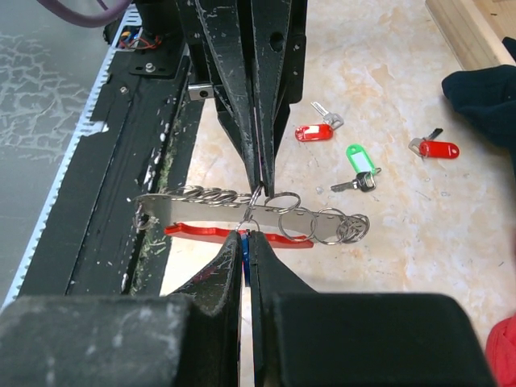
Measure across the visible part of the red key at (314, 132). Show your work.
Real size: about 4.7 cm
Edge pixels: (295, 134), (332, 131)
Size in the image = sqrt((332 - 295)^2 + (134 - 131)^2) = 37 px
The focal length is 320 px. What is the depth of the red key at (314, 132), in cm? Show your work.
Distance = focal length * real size / size in the image = 320 * 4.7 / 37 = 40.6 cm
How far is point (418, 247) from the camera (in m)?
0.34
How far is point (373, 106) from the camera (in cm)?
42.0
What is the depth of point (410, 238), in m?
0.35
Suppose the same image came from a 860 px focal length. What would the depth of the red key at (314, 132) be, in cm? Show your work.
Distance = focal length * real size / size in the image = 860 * 4.7 / 37 = 109.2 cm
